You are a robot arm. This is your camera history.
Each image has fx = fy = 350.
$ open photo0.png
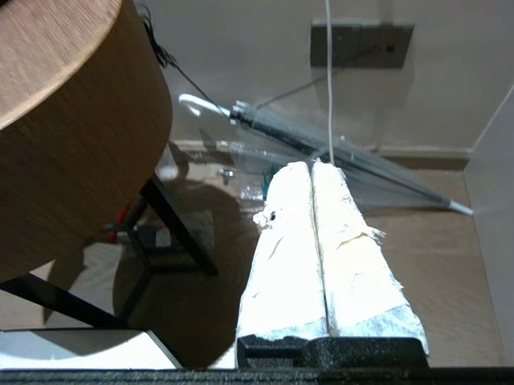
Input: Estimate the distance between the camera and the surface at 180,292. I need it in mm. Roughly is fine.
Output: I'd estimate 781 millimetres.
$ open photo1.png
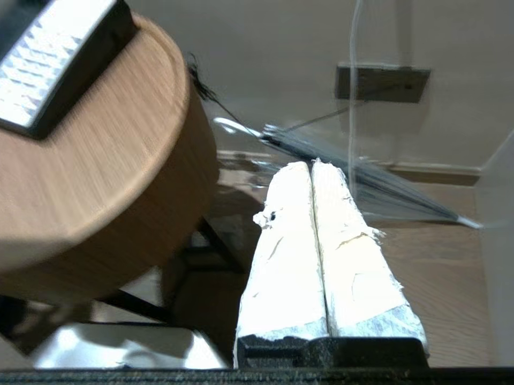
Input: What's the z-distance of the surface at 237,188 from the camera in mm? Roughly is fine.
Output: Around 1000 millimetres.
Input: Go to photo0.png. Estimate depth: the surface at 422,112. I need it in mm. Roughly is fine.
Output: 712 millimetres or so.
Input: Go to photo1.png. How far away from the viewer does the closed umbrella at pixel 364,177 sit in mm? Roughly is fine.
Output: That's 821 millimetres.
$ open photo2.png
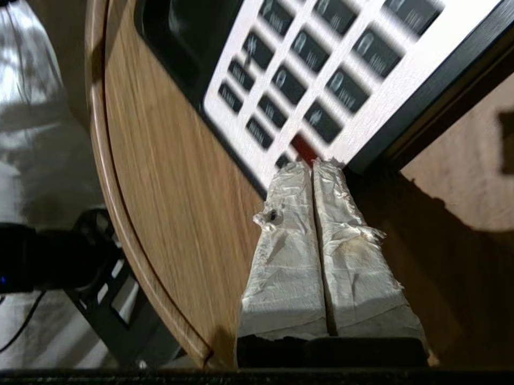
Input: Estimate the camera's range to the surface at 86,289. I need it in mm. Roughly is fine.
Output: 542 millimetres or so.
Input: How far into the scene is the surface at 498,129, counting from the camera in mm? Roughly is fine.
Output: Estimated at 119 millimetres.
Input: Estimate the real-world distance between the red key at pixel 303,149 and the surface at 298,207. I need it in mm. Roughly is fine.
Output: roughly 44 millimetres
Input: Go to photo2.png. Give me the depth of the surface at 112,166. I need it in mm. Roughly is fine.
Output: Looks like 308 millimetres.
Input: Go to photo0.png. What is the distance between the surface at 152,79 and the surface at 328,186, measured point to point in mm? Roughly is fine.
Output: Roughly 343 millimetres.
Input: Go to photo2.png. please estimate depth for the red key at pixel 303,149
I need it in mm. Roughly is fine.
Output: The red key at pixel 303,149 sits about 134 millimetres away.
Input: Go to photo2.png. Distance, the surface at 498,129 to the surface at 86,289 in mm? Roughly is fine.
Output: 575 millimetres or so.
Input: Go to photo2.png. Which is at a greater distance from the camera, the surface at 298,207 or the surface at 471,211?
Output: My answer is the surface at 471,211.
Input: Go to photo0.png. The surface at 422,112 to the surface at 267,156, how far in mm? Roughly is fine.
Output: Just about 347 millimetres.
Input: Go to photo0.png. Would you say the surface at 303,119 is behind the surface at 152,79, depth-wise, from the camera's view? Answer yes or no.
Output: yes
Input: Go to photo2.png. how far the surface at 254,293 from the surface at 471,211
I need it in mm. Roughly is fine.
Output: My estimate is 101 millimetres.
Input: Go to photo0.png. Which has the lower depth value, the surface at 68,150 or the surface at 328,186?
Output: The surface at 328,186 is in front.
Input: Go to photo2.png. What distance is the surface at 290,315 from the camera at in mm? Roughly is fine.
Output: I'd estimate 72 millimetres.
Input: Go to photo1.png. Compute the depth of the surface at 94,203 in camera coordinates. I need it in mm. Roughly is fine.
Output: I'd say 363 millimetres.
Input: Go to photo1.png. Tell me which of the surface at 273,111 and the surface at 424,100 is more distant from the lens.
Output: The surface at 273,111 is farther.
